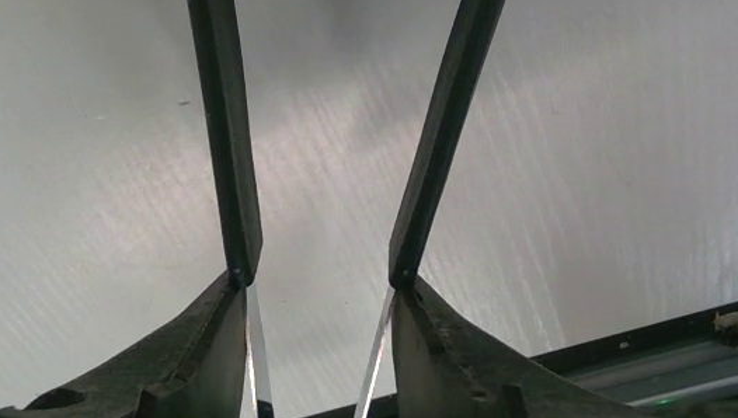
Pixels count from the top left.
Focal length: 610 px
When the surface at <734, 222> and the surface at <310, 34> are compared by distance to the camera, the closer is the surface at <310, 34>.
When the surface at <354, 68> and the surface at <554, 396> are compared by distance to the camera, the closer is the surface at <554, 396>.
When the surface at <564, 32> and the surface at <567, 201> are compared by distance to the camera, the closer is the surface at <564, 32>.
